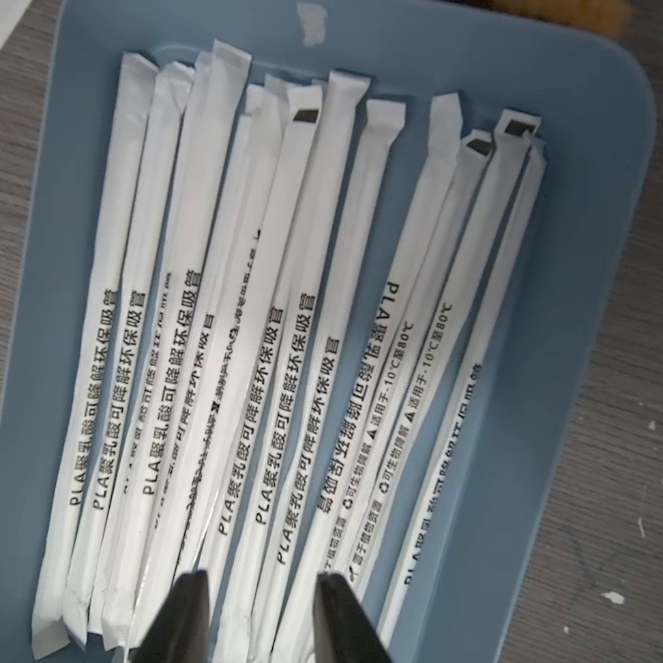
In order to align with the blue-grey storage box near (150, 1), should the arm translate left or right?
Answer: left
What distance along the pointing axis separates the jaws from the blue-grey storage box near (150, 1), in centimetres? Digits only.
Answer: 12.0
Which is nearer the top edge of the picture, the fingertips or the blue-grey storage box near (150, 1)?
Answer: the blue-grey storage box near (150, 1)
